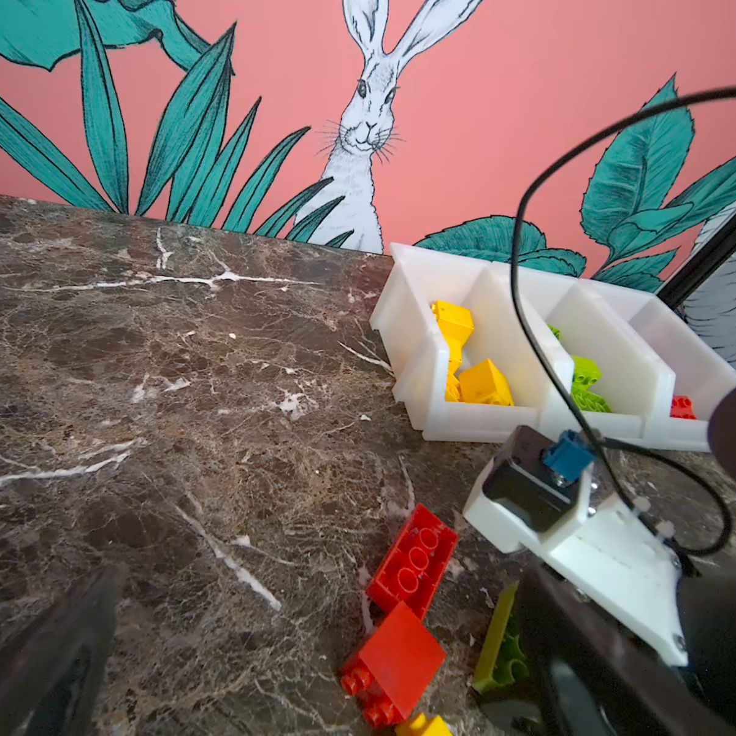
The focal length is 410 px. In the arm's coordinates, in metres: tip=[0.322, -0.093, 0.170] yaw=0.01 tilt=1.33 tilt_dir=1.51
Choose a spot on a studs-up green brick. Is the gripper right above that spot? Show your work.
Studs-up green brick: at (500, 670)
Spot straight below the gripper: (221, 726)
Error right in the picture ≈ 0.147 m
Error up in the picture ≈ 0.027 m
Picture right, in the arm's axes = (cos(yaw), sin(yaw)) = (cos(0.01), sin(0.01)) = (1.000, 0.010)
Picture up, in the arm's axes = (-sin(yaw), cos(yaw)) = (-0.010, 1.000)
Move = error right × picture right + error up × picture up = 0.147 × (1.000, 0.010) + 0.027 × (-0.010, 1.000) = (0.147, 0.028) m
New position = tip + move = (0.322, -0.093) + (0.147, 0.028) = (0.469, -0.065) m
Length of the move = √(0.147² + 0.028²) = 0.150 m
Lined up (within 0.02 m)? 0.150 ≥ 0.02, so no
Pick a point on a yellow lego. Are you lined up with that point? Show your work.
Yellow lego: at (484, 384)
Spot straight below the gripper: (221, 726)
Error right in the picture ≈ 0.189 m
Error up in the picture ≈ 0.221 m
Picture right, in the arm's axes = (cos(yaw), sin(yaw)) = (cos(0.01), sin(0.01)) = (1.000, 0.010)
Picture up, in the arm's axes = (-sin(yaw), cos(yaw)) = (-0.010, 1.000)
Move = error right × picture right + error up × picture up = 0.189 × (1.000, 0.010) + 0.221 × (-0.010, 1.000) = (0.187, 0.223) m
New position = tip + move = (0.322, -0.093) + (0.187, 0.223) = (0.509, 0.130) m
Length of the move = √(0.187² + 0.223²) = 0.291 m
Lined up (within 0.02 m)? 0.291 ≥ 0.02, so no
